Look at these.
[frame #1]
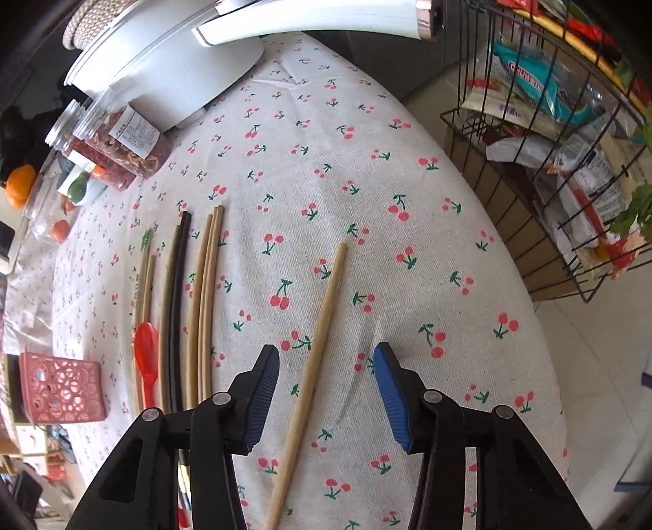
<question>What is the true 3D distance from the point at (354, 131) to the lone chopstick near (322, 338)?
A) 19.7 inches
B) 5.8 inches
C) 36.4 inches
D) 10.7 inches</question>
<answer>B)</answer>
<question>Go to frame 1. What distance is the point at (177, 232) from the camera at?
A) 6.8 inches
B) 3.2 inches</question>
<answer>A)</answer>
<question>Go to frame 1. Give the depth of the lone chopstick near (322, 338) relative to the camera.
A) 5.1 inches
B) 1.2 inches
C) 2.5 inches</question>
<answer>A)</answer>
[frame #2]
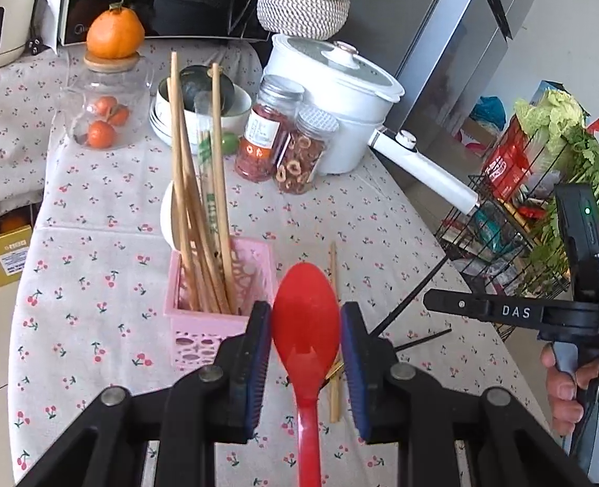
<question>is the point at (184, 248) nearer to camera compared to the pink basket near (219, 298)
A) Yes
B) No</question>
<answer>A)</answer>
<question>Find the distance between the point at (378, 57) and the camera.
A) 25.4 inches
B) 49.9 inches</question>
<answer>A)</answer>
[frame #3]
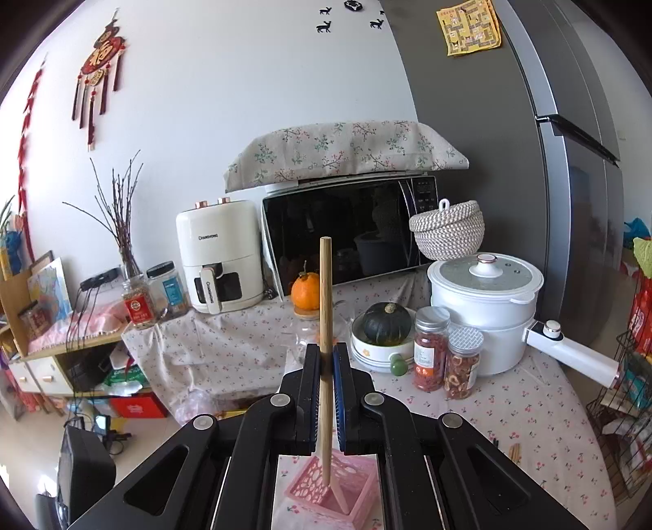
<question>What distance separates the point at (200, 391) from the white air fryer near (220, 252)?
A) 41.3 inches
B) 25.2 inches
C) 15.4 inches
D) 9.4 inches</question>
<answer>C)</answer>
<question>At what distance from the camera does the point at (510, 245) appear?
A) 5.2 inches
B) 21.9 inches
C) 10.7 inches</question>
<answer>B)</answer>
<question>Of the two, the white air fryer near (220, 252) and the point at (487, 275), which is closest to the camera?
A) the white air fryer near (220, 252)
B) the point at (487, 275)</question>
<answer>B)</answer>
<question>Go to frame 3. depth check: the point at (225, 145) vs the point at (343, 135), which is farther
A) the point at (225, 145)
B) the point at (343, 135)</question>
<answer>A)</answer>
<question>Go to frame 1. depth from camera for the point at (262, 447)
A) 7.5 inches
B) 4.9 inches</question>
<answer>B)</answer>
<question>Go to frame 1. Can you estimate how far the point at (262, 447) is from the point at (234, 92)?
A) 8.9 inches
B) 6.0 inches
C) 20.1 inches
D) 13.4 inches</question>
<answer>D)</answer>
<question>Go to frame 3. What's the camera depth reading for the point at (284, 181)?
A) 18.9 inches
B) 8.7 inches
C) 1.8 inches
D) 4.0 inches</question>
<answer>A)</answer>
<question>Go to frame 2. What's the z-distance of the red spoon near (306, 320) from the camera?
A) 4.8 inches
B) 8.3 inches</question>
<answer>A)</answer>
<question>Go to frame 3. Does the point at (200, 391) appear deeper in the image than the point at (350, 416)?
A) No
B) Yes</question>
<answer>B)</answer>
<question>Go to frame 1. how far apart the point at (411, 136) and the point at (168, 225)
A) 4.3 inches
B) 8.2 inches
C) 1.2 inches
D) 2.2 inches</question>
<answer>B)</answer>
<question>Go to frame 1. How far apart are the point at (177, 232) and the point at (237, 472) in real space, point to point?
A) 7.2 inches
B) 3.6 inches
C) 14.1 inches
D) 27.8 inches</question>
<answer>A)</answer>
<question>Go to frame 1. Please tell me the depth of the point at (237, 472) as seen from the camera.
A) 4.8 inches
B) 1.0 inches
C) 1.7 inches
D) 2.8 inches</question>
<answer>A)</answer>
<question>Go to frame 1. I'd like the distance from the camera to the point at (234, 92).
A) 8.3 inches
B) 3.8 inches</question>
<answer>A)</answer>
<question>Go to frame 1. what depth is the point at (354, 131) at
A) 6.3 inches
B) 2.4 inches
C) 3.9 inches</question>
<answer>A)</answer>
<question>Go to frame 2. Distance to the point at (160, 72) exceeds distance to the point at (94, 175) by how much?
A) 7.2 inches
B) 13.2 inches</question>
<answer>A)</answer>
